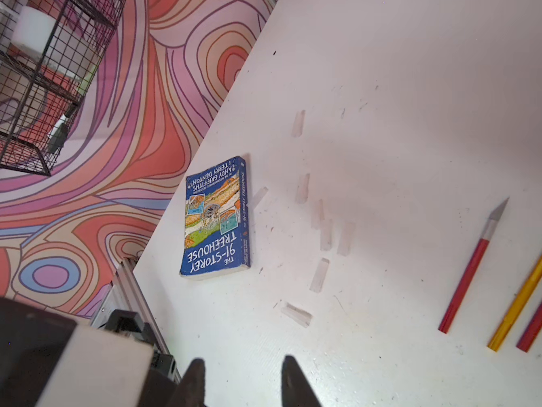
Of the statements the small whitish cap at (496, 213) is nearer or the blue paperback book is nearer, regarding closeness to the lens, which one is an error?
the blue paperback book is nearer
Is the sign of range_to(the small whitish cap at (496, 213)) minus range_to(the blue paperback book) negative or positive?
negative
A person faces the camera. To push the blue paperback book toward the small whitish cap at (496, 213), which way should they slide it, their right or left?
left
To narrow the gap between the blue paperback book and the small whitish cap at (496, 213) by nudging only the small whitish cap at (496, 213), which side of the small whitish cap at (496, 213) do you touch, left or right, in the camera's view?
right
